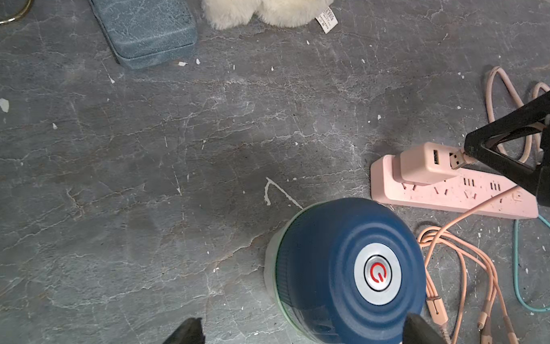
camera to pixel (31, 279) distance pls
Reply in plain English.

Roughly 198 millimetres from the viewpoint.

What is the depth value of pixel (472, 311)? Reply in plain English.

Somewhere near 276 millimetres.

camera to pixel (286, 273) distance pls
Reply in plain English.

I'd say 154 millimetres.

How much deeper does pixel (275, 93) sit in the image than pixel (110, 1)? Reply in plain English.

Just about 55 millimetres.

Estimate the distance between the camera and pixel (201, 290). Reply in plain English.

I'd say 219 millimetres.

Is the gap between the camera and pixel (411, 18) smaller than 800 millimetres? Answer yes or no.

yes

